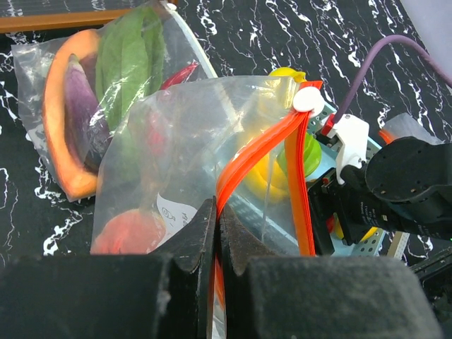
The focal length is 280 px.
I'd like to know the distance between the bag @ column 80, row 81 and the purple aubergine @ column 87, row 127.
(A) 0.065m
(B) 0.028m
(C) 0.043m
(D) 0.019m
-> A
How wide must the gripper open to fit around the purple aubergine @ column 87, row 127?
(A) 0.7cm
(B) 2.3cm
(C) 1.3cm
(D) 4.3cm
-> D
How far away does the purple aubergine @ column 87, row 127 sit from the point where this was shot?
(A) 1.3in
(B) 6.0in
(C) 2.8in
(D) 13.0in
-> D
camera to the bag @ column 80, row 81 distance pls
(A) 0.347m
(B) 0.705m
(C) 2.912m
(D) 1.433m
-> A
